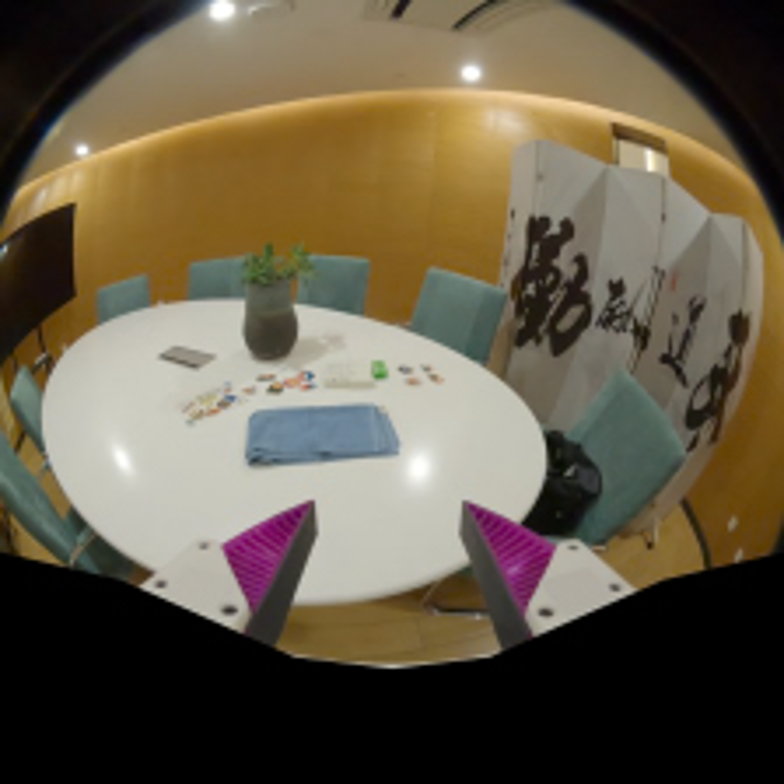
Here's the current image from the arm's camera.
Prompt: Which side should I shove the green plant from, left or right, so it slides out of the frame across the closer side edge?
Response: right

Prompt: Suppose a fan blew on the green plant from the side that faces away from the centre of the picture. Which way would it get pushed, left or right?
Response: right

